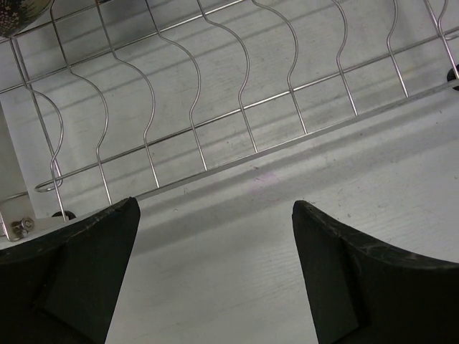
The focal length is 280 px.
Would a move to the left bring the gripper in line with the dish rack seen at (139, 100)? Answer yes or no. Yes
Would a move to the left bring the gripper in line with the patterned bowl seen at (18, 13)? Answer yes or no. Yes
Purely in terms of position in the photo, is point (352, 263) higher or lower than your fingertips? In the photo, point (352, 263) appears lower than the fingertips.
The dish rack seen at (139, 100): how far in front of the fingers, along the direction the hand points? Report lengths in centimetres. The dish rack seen at (139, 100): 13.8 cm.
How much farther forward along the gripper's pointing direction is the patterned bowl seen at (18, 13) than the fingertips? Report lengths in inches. 4.9 in or so.
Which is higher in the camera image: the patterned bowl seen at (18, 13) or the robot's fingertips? In the camera image, the patterned bowl seen at (18, 13) appears higher than the robot's fingertips.
